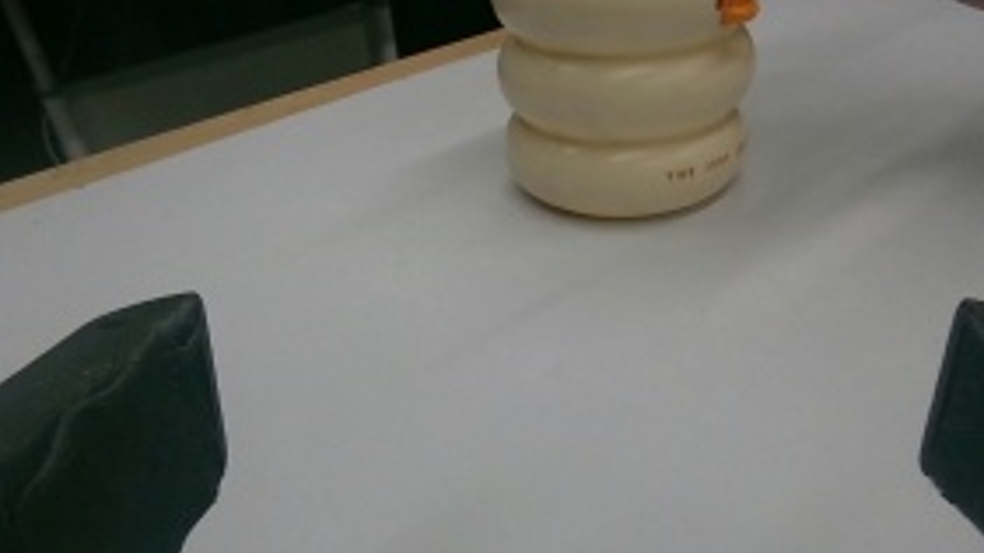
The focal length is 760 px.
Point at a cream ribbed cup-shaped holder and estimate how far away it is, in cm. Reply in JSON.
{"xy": [625, 12], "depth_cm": 26.0}
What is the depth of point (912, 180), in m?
0.330
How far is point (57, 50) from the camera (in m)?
1.502
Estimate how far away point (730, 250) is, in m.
0.292
